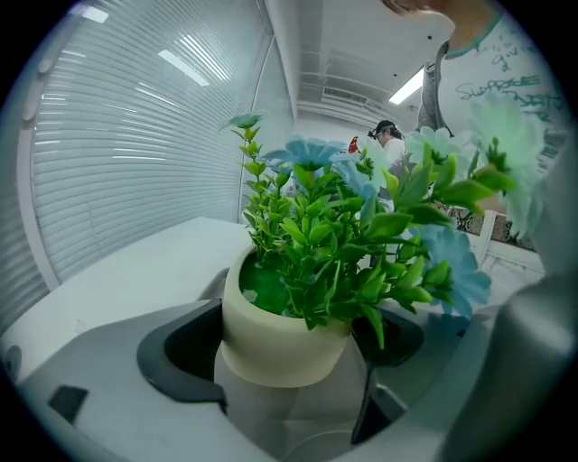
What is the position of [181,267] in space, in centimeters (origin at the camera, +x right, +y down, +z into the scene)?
(-22.6, 7.4, 23.7)

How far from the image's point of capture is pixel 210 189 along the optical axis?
0.70 metres

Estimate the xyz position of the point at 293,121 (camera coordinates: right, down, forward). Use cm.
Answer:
(10.1, -241.5, 248.8)

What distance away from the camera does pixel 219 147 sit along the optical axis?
0.65m

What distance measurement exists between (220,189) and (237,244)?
0.59 m

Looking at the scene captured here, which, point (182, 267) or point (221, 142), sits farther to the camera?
point (221, 142)

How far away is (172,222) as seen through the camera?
1.595 feet

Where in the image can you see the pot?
(280, 339)

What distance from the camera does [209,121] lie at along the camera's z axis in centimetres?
50.5

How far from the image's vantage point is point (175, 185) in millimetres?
457

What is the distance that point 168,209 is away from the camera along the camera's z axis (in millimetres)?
448

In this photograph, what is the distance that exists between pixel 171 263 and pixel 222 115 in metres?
0.80

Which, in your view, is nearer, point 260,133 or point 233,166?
point 233,166

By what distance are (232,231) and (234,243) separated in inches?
3.88

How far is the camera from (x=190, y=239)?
1.154 feet

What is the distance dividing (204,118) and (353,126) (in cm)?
352.0

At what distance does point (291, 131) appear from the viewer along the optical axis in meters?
2.48

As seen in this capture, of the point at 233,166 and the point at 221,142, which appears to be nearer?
the point at 221,142
